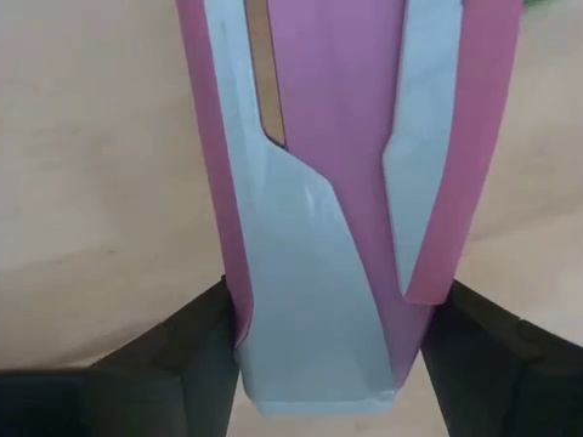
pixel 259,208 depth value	79 millimeters.
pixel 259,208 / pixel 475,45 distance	49 millimeters.
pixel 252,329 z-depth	88 millimeters.
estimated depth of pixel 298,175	77 millimeters.
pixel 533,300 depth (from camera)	205 millimeters.
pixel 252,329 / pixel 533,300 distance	180 millimeters.
